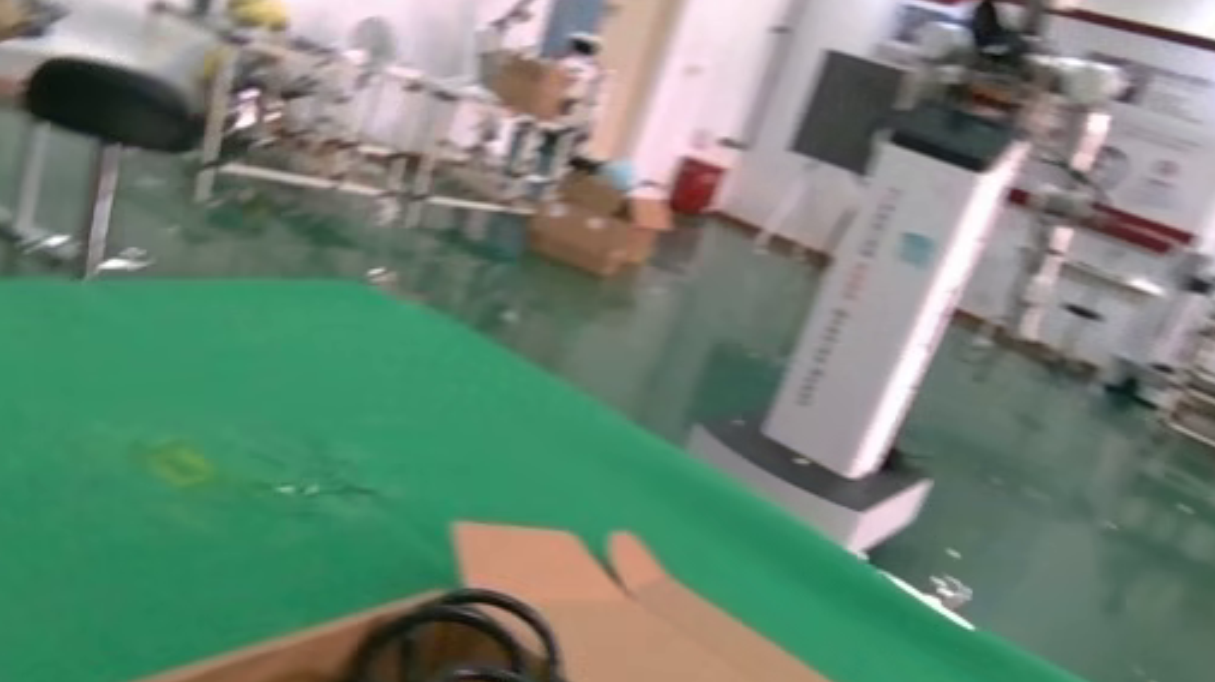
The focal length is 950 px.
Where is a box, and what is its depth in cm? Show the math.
Pixel: (527, 82)
Edges: (491, 77), (566, 95)
Size in the image = sqrt((566 - 491)^2 + (95 - 77)^2) = 77 px
Physical size ≈ 41.2 cm
Distance from the camera = focal length * physical size / size in the image = 950 * 41.2 / 77 = 508.3 cm
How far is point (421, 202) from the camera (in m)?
5.11
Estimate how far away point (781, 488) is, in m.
2.30
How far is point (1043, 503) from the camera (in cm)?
369.8
